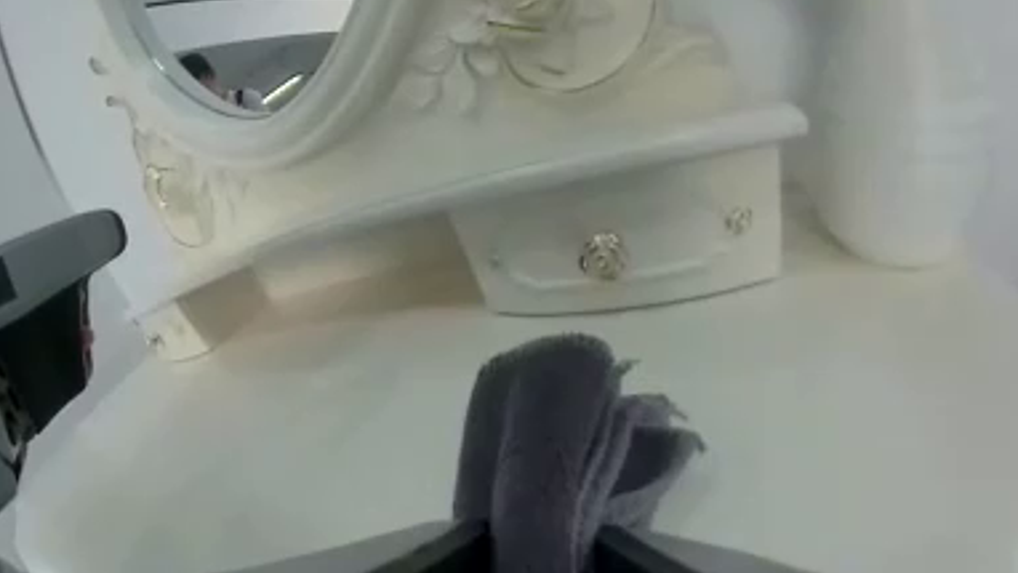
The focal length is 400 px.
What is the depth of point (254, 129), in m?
0.328
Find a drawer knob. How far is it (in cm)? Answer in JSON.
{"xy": [603, 259], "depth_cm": 19.2}
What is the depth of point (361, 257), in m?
0.395
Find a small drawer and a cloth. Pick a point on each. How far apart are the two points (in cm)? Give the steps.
Small drawer: at (675, 233), depth ≈ 18.5 cm
Cloth: at (560, 454), depth ≈ 10.3 cm
Offset across the image ≈ 9.7 cm
Depth offset = 18.5 − 10.3 = 8.2 cm
Straight-line distance = √(offset across the image² + depth offset²) = √(9.7² + 8.2²) = 12.7 cm
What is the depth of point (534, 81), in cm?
26.1
